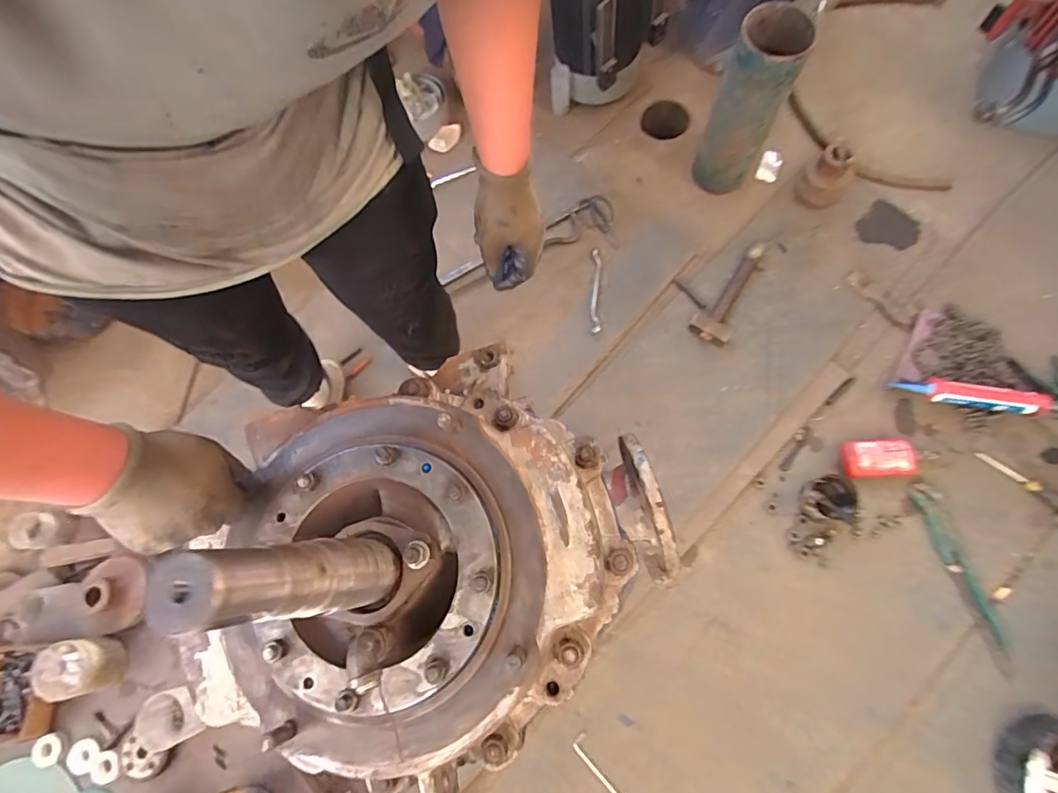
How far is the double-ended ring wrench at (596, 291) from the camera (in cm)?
137.5
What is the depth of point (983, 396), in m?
1.160
